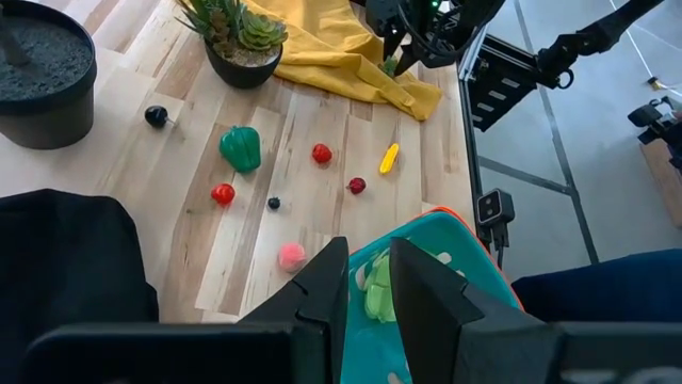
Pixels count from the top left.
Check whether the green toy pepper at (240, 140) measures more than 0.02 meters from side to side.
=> yes
